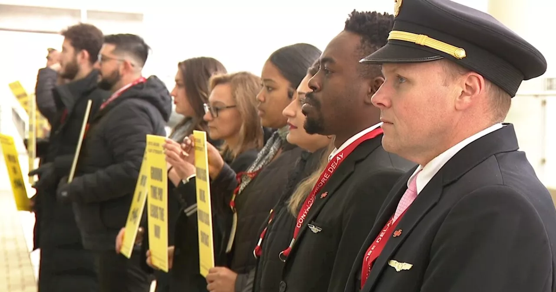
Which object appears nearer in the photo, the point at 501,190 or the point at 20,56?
the point at 501,190

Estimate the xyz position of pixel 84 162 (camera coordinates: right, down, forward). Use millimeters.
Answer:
(-1014, 85, 3396)

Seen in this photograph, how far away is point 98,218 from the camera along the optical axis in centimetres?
327

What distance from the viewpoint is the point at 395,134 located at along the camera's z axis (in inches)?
48.6

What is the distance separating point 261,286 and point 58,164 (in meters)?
2.21

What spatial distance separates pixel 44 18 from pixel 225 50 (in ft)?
6.78

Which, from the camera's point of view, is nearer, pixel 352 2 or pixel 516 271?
pixel 516 271

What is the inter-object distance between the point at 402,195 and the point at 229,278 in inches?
39.1

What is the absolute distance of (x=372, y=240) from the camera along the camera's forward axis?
1.32 m

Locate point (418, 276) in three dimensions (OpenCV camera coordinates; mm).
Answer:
(237, 220, 1092)

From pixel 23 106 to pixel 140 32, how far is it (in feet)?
9.55

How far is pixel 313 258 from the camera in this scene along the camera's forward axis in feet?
5.10

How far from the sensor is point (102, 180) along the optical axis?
10.4 ft

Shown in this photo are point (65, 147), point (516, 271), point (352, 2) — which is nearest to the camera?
point (516, 271)

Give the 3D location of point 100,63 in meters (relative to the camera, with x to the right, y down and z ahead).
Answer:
(-1.00, -0.47, 3.66)

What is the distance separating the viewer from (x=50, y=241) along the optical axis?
3.81m

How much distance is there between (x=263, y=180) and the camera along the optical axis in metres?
2.22

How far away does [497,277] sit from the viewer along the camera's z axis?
100 cm

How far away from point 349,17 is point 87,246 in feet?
6.96

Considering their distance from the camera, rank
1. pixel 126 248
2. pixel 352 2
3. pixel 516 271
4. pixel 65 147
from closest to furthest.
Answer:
pixel 516 271, pixel 126 248, pixel 65 147, pixel 352 2

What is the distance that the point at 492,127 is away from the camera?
3.81 ft

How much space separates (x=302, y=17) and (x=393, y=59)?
18.5 feet

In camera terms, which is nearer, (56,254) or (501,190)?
(501,190)
